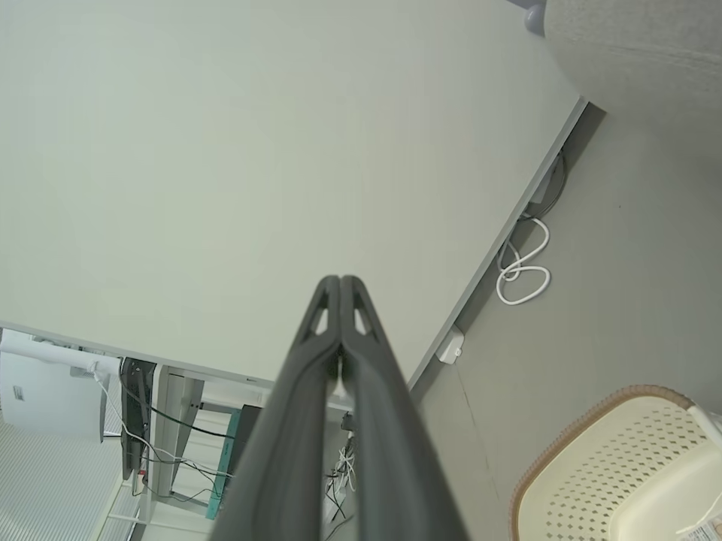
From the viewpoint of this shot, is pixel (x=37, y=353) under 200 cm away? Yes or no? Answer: yes
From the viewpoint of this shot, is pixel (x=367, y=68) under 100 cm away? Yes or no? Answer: yes
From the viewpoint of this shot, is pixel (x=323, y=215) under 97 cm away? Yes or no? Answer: yes
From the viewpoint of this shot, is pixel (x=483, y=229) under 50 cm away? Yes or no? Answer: no
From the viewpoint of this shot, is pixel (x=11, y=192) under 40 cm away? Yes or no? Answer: no
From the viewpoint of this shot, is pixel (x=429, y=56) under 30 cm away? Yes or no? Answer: no
